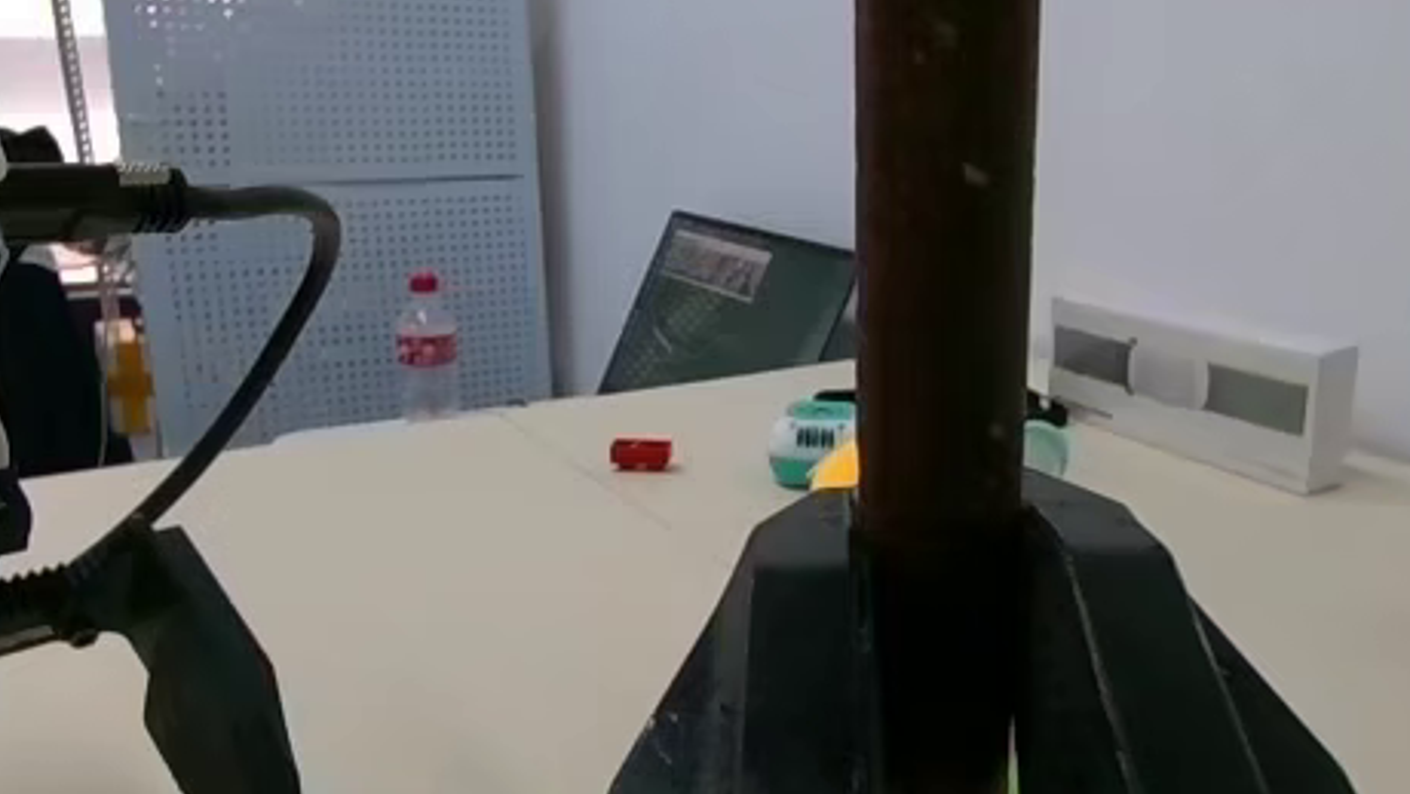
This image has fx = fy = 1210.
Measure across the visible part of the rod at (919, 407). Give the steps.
Real size ≈ 1.1 cm
Endpoints: (859, 407), (1022, 407)
Size in pixels = 1022 − 859 = 163 px
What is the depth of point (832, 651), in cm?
6.9
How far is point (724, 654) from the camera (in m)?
0.072
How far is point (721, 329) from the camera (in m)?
1.247
